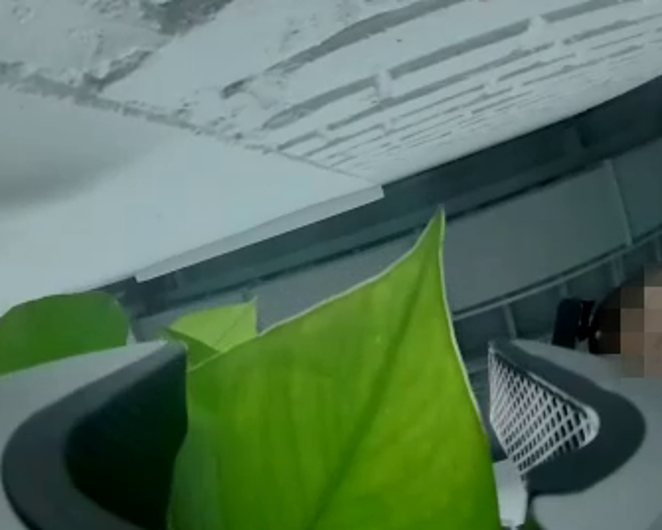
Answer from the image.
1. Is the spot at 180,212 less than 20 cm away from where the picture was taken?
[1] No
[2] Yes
[1] No
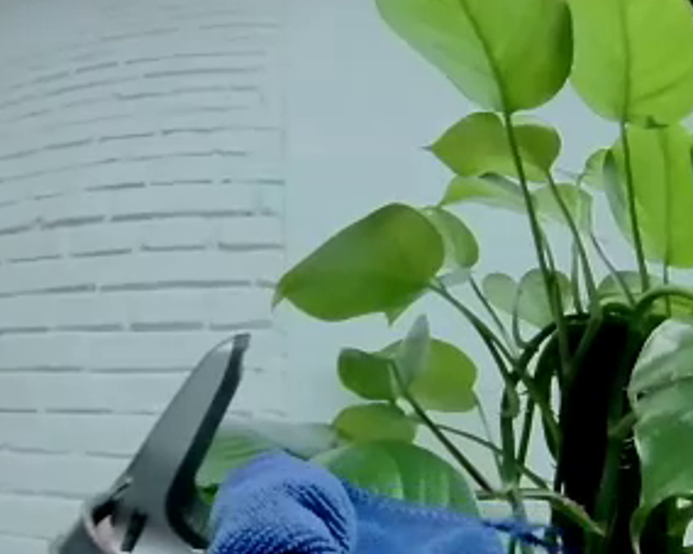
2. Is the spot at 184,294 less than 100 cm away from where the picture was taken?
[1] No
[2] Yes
[2] Yes
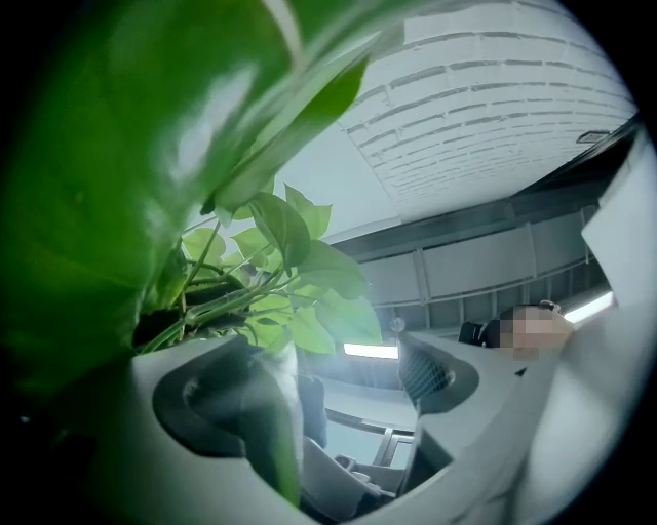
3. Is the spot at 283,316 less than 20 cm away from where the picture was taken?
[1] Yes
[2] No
[2] No
